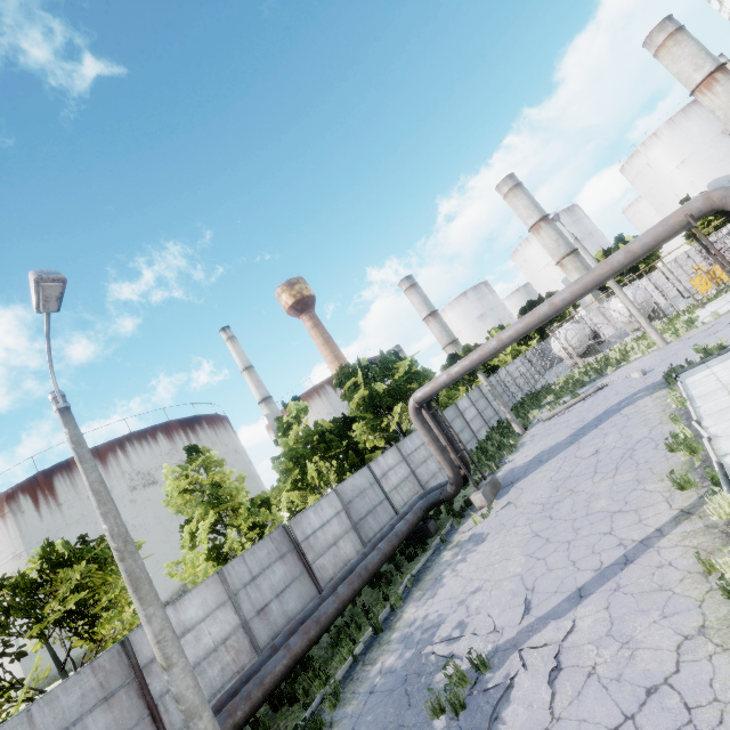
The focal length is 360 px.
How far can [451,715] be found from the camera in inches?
244

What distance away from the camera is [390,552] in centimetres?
1326

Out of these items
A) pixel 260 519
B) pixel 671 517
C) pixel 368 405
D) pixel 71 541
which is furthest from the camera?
pixel 71 541

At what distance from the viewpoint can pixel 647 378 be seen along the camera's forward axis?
18.0 m

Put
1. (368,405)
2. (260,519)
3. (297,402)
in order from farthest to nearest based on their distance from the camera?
(297,402) > (368,405) > (260,519)

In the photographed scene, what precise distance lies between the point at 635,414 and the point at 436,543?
9.26m

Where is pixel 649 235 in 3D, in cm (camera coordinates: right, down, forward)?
(792, -361, 1016)

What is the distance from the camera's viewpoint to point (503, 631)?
732 centimetres

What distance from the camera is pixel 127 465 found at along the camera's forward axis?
220 ft

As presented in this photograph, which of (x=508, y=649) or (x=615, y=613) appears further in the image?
(x=508, y=649)

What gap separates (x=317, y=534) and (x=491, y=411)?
21.5 meters

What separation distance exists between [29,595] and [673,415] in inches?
846

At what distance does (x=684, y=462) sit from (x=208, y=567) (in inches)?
650

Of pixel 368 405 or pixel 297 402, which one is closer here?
pixel 368 405

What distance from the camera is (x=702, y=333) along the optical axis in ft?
64.5

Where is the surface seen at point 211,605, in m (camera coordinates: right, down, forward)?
(-4.85, 7.60, 11.55)

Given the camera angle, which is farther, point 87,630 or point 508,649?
point 87,630

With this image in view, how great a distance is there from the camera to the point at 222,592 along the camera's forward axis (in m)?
11.9

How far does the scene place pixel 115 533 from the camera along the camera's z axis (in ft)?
23.1

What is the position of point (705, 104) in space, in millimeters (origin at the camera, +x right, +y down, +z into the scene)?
(65180, -49895, 69875)

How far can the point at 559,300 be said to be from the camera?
38.4 ft

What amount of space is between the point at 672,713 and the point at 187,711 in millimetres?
7261

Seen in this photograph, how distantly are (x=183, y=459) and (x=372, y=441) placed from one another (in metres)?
61.6
